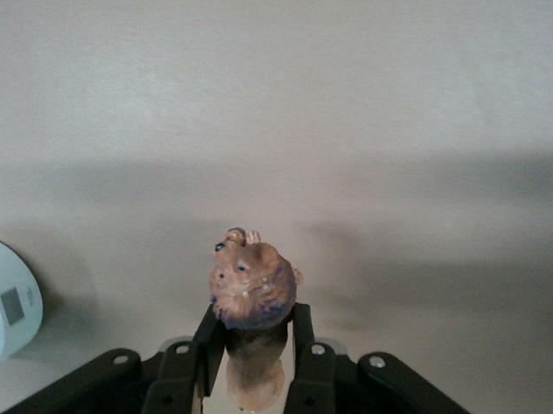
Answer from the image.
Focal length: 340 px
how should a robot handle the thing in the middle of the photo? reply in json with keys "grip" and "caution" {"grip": "gentle but steady, from both sides", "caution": "don't drop it or squeeze hard, it could chip"}
quick check: the lion statue near (252, 289) or pixel (514, 274) closer to cam? lion statue near (252, 289)
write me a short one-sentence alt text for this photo a small brown animal figurine sits between two black gripper fingers in front of a plain pale background.
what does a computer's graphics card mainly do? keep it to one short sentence it does the calculations needed to draw images on the screen.
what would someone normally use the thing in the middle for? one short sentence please it's normally used as a decoration or a toy.
Taking depth into account, what's the distance between pixel (178, 274) and the lion statue near (252, 289)? (in cm) Round it. Number only. 17
